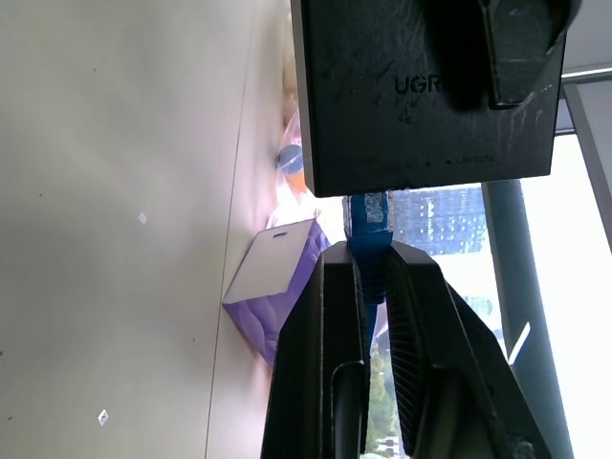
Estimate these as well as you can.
Query: Give me the depth of point (502, 45).
[A] 6.4 cm
[B] 10.9 cm
[C] 18.8 cm
Result: [A] 6.4 cm
Query: Point (527, 24) from point (282, 348), distance?
[A] 6.8 cm
[B] 4.0 cm
Result: [A] 6.8 cm
Query: In terms of distance from the camera, by what margin does point (257, 316) exceed point (282, 348)?
[A] 21.8 cm
[B] 10.8 cm
Result: [A] 21.8 cm
Query: What's the z-distance of point (383, 43) from the camera?
[A] 6.8 cm
[B] 13.8 cm
[C] 3.3 cm
[D] 28.1 cm
Result: [A] 6.8 cm
Query: What's the z-distance of point (527, 24) from the camera?
[A] 9.6 cm
[B] 6.2 cm
[C] 4.1 cm
Result: [B] 6.2 cm
Query: Based on this photo, what's the distance between point (465, 144) and point (257, 316)?
[A] 23.6 cm
[B] 44.4 cm
Result: [A] 23.6 cm
Query: What is the distance between the camera and point (465, 144)?
[A] 2.6 cm
[B] 7.1 cm
[C] 4.3 cm
[D] 11.7 cm
Result: [B] 7.1 cm
Query: Find the distance between point (509, 154) and the camera.
[A] 11.6 cm
[B] 4.5 cm
[C] 2.8 cm
[D] 7.2 cm
Result: [D] 7.2 cm
